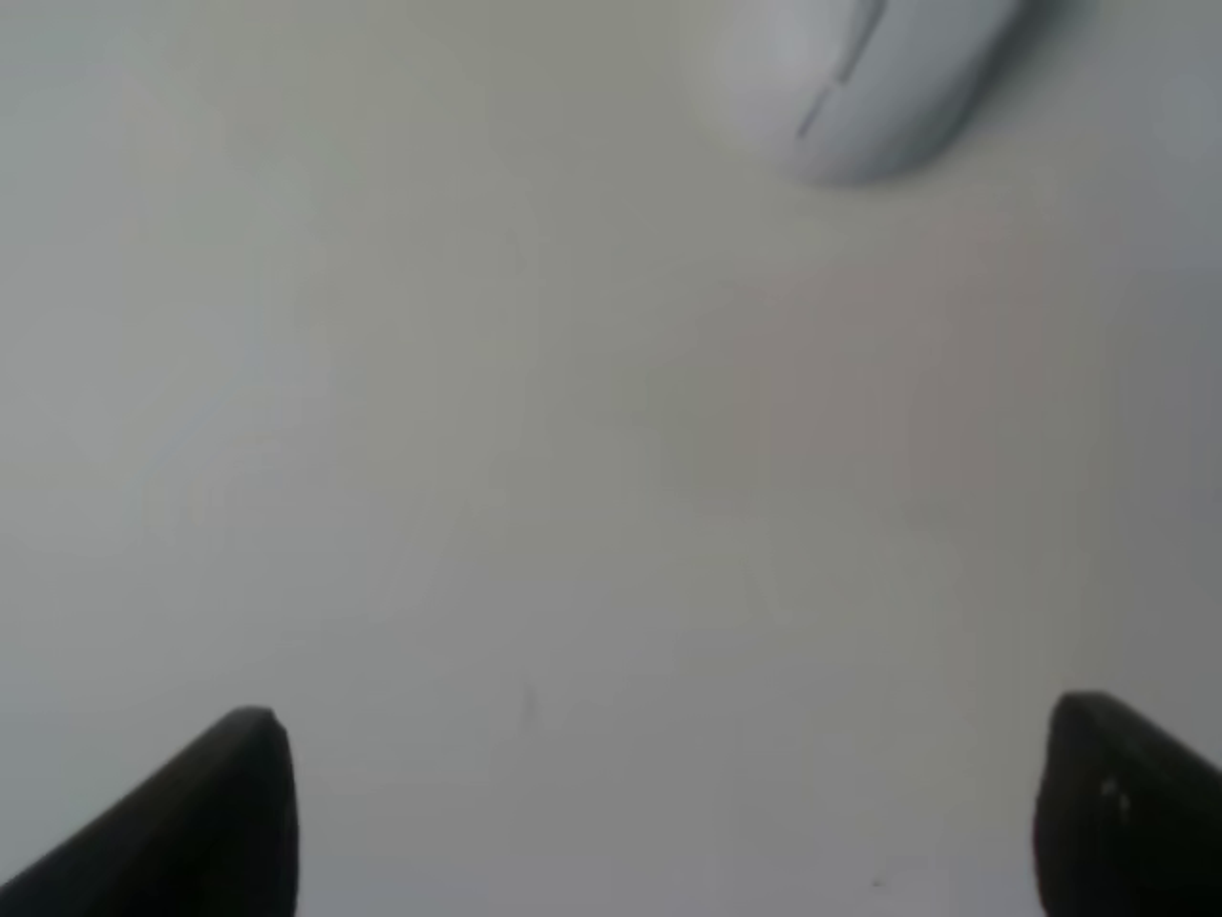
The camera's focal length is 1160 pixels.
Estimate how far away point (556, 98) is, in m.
0.284
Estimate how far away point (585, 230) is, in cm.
28.8
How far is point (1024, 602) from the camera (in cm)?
29.0
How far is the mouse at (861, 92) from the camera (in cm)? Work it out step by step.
Real size ≈ 6.4 cm
Edge pixels: (699, 92), (978, 92)
Size in the image = 978 − 699 = 279 px
Distance = focal length × real size ÷ size in the image = 1160 × 6.4 ÷ 279 = 26.6 cm
